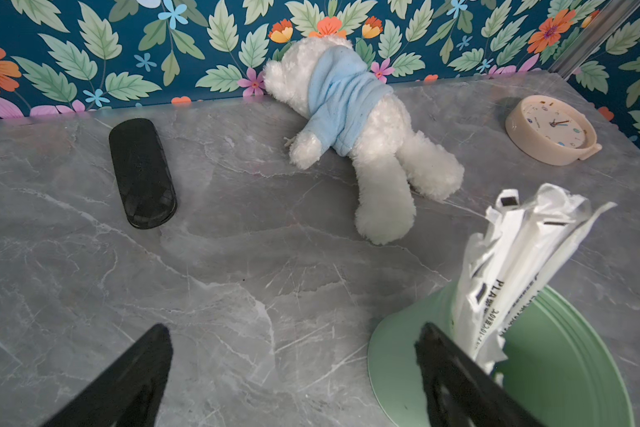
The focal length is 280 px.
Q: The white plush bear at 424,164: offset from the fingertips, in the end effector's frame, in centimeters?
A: 17.4 cm right, 6.9 cm down, 29.0 cm forward
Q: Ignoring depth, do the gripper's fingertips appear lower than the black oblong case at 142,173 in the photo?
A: yes
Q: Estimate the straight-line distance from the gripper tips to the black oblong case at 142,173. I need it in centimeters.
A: 32.8 cm
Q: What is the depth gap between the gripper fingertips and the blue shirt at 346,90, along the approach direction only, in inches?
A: 12.2 in
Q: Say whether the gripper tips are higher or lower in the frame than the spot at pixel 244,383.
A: higher
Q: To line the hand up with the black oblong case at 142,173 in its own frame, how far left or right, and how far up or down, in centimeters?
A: 19.7 cm left, 6.4 cm down
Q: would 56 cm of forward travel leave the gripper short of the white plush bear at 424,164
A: no
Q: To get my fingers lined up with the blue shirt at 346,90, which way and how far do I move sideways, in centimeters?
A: 6.2 cm right
